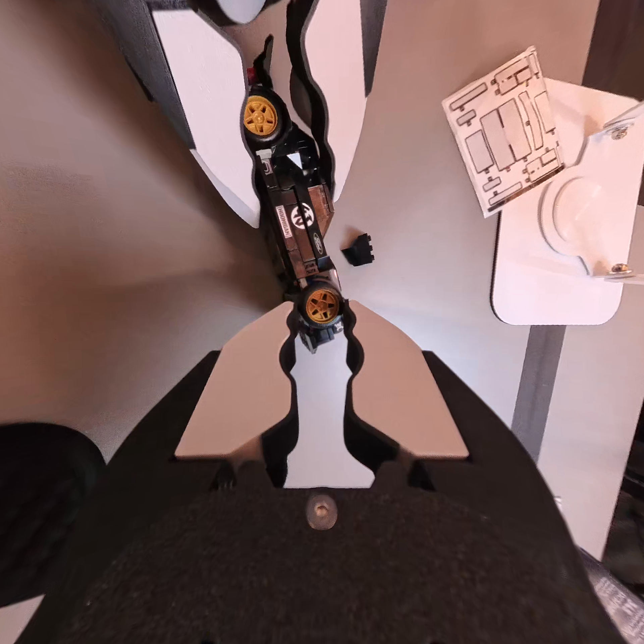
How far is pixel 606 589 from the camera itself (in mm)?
302

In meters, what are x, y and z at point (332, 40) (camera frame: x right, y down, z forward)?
(0.004, -0.114, 0.109)

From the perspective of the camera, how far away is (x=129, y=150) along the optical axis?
0.188m

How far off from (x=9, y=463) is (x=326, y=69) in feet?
0.969

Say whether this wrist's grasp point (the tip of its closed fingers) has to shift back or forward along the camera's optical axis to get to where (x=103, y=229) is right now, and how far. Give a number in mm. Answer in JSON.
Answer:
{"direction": "forward", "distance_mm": 46}

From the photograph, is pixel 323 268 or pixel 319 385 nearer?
pixel 323 268

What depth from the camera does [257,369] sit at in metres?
0.087

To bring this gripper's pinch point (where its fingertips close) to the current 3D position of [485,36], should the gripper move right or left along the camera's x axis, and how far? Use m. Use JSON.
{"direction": "right", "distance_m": 0.141}

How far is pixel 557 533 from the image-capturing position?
5.0 centimetres

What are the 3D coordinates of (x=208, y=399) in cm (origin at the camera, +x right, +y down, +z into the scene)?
(-3.2, 2.2, 7.6)

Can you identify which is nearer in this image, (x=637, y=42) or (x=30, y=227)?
(x=30, y=227)

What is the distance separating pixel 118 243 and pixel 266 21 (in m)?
0.193

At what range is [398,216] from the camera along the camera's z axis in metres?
0.237

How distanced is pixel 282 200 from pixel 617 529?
2.315 meters

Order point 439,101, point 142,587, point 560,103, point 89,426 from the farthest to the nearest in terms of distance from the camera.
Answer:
point 560,103, point 439,101, point 89,426, point 142,587

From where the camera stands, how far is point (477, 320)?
0.879 ft

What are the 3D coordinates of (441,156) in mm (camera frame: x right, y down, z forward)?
(106, -146, 238)

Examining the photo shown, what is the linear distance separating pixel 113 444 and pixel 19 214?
0.173m

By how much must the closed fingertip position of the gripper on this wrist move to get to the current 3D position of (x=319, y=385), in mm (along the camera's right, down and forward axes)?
(-2, 64, 96)

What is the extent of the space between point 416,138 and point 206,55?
0.625ft

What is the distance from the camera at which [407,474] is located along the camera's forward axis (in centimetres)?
6.3

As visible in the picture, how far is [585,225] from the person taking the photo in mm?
269

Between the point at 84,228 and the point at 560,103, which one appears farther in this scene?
the point at 560,103

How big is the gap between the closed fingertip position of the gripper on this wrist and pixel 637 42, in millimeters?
430

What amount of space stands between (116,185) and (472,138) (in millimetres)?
288

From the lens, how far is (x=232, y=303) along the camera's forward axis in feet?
0.707

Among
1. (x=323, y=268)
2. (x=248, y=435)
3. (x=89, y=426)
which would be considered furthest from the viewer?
(x=89, y=426)
